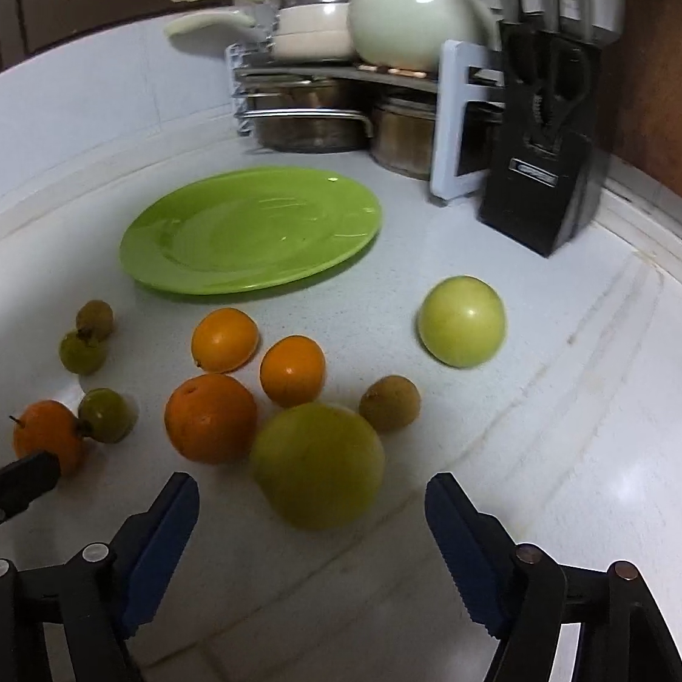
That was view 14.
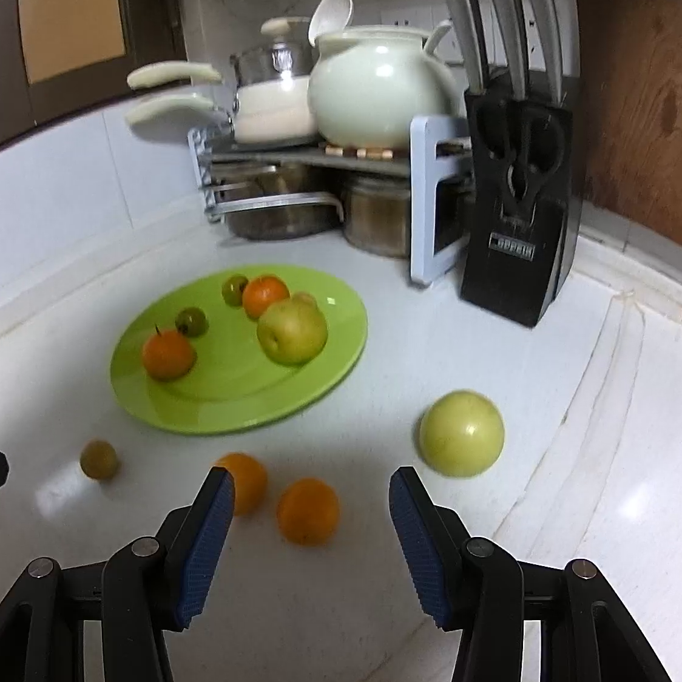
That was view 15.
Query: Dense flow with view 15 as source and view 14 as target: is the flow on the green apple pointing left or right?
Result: Right.
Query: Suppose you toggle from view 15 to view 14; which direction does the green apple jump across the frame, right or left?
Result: Right.
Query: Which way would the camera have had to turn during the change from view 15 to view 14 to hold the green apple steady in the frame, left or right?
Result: Right.
